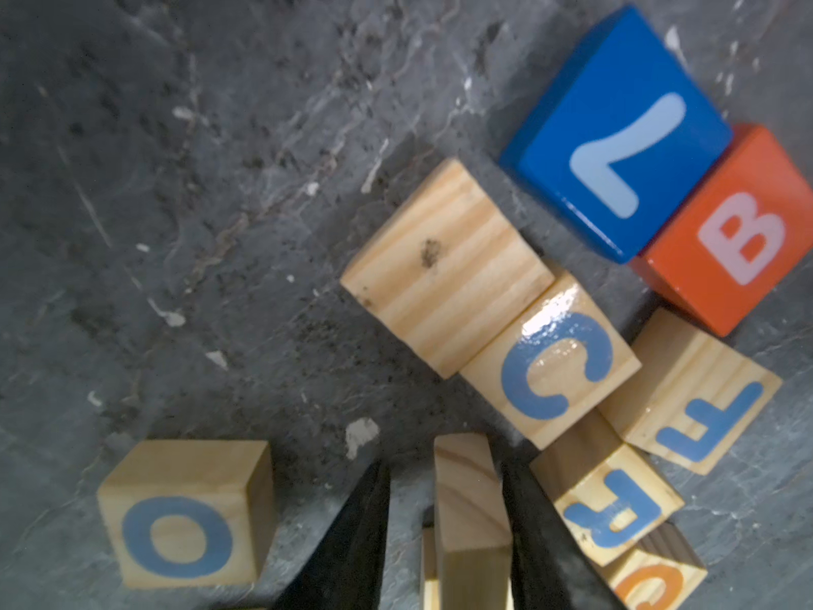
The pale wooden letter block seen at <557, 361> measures 0.030 m across.
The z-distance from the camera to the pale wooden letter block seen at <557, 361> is 0.074 m.
